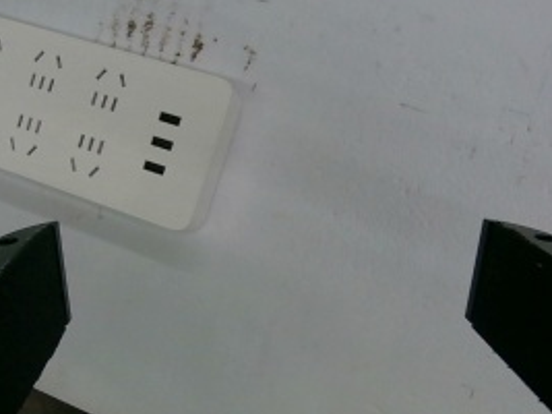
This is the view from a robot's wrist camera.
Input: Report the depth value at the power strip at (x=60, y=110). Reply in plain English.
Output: The power strip at (x=60, y=110) lies at roughly 245 mm from the camera.
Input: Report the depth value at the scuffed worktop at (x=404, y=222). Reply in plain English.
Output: The scuffed worktop at (x=404, y=222) lies at roughly 257 mm from the camera.
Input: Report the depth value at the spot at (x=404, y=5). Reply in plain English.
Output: The spot at (x=404, y=5) lies at roughly 260 mm from the camera.
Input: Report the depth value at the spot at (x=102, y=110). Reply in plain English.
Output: The spot at (x=102, y=110) lies at roughly 243 mm from the camera.
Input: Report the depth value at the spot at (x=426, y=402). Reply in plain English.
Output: The spot at (x=426, y=402) lies at roughly 254 mm from the camera.
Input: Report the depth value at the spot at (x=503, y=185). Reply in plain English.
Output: The spot at (x=503, y=185) lies at roughly 254 mm from the camera.
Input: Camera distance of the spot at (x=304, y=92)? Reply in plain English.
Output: The distance from the camera to the spot at (x=304, y=92) is 263 mm.
